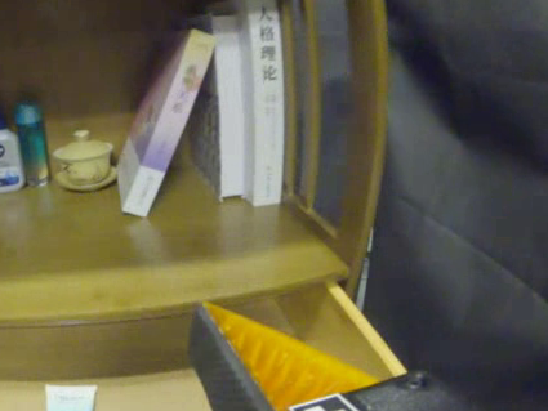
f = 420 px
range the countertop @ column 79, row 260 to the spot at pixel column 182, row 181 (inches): 9.5
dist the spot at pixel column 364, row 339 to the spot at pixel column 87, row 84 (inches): 20.5
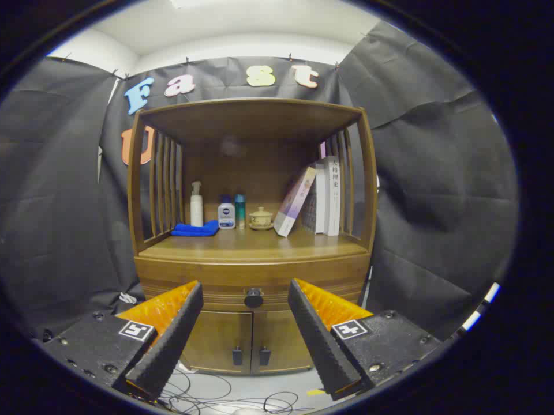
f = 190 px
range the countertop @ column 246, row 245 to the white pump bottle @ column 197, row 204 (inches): 11.7
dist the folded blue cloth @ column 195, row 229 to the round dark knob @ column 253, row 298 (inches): 12.9
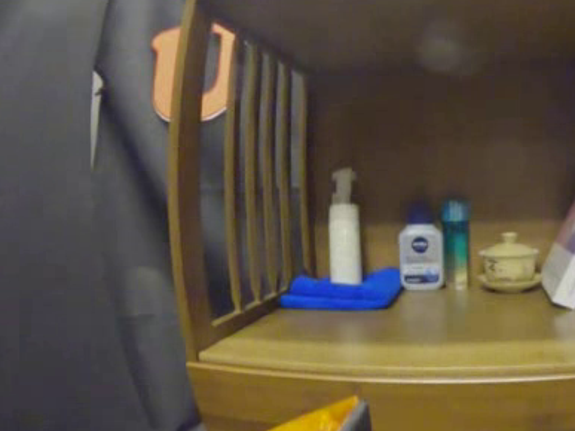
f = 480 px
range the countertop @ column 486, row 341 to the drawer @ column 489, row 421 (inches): 4.0
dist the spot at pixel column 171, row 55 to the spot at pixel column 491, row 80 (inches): 34.2
